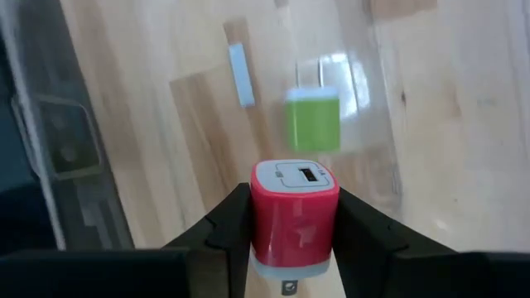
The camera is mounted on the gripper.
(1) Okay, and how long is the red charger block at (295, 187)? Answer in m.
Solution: 0.042 m.
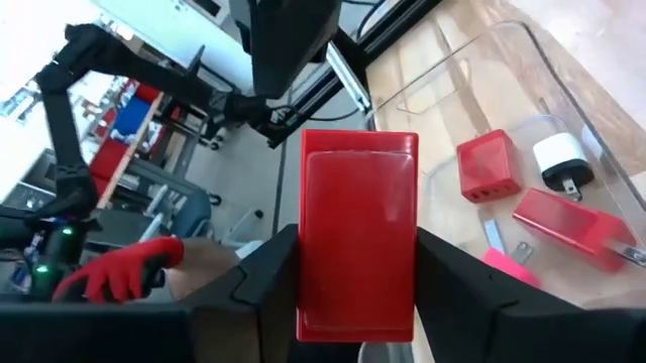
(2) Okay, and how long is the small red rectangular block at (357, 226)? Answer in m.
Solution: 0.060 m.
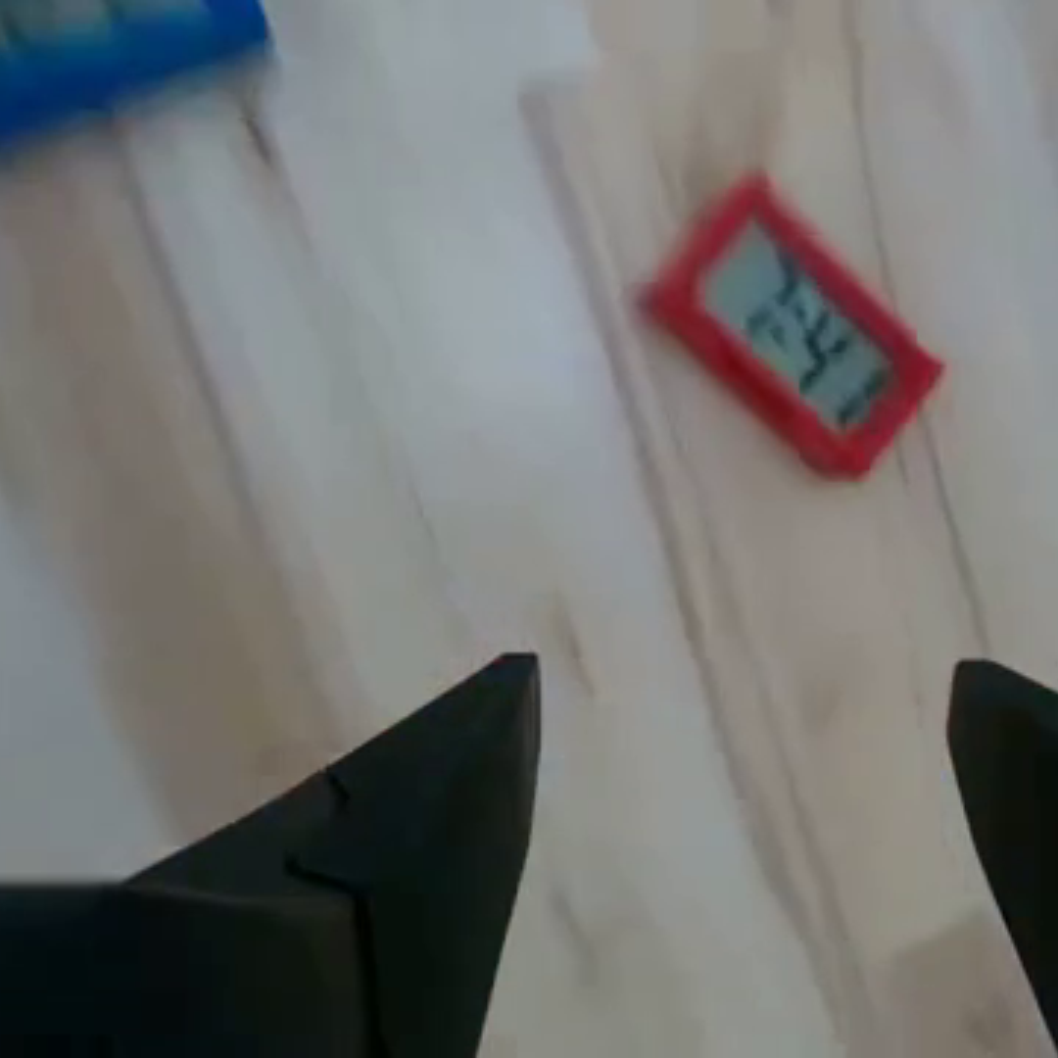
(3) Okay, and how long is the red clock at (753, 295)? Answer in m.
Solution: 0.063 m.
